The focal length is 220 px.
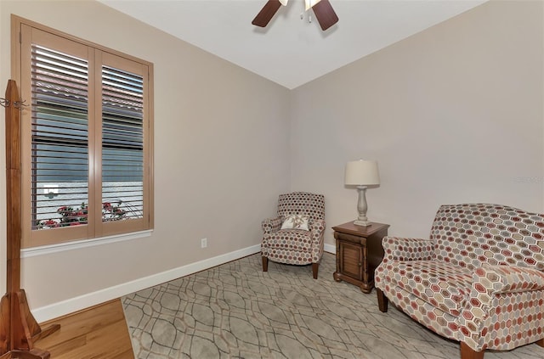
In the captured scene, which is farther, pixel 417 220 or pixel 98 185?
pixel 417 220

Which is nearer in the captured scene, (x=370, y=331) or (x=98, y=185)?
(x=370, y=331)

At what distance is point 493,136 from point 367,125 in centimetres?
129

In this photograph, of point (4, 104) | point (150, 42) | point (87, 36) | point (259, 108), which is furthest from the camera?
point (259, 108)

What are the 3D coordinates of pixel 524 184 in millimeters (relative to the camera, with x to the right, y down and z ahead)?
(2289, 46, 2006)

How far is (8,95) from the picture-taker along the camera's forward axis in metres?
1.48

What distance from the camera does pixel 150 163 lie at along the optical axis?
8.13 feet

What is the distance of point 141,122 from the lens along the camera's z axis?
243 cm

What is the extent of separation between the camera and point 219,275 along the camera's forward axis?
2.74m

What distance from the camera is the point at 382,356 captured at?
1.52 metres

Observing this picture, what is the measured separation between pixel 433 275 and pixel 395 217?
128cm

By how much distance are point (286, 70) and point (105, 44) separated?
2.28m

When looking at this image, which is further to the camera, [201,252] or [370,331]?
[201,252]

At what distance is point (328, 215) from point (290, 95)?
7.53ft

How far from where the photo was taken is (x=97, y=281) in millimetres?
2145

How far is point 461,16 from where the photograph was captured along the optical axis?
7.57 ft

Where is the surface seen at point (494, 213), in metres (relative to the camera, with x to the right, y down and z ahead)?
(1.94, 0.30, 1.93)

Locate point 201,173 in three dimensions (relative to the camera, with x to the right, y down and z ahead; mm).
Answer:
(-930, -78, 2895)

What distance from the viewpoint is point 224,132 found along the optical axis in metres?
3.14

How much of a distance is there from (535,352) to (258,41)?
3772 mm

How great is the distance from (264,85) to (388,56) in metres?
1.82

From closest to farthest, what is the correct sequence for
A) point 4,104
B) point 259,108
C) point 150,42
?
point 4,104, point 150,42, point 259,108

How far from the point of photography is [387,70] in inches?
114
